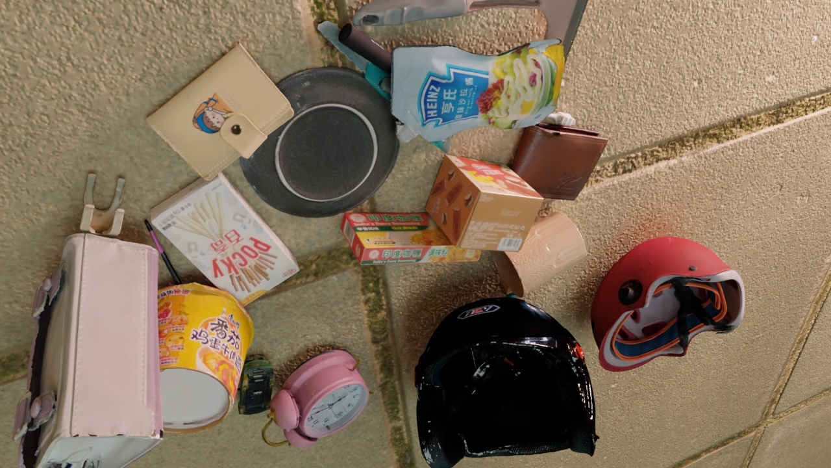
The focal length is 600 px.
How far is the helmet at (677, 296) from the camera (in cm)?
93.8
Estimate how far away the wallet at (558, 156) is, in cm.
77.5
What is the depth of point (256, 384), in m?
0.761
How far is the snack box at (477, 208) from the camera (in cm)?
72.0
